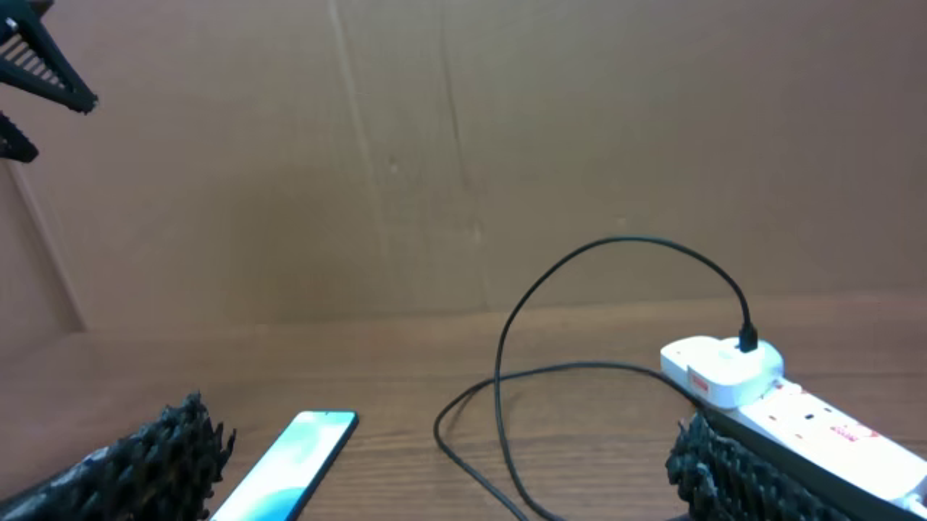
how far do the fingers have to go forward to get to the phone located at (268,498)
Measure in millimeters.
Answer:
207 mm
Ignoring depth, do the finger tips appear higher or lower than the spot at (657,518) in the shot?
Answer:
Higher
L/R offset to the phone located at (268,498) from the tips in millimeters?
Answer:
Left: 166 mm
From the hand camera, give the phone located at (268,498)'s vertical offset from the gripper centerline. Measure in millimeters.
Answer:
Down: 284 mm
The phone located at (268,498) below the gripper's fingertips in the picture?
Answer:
Yes
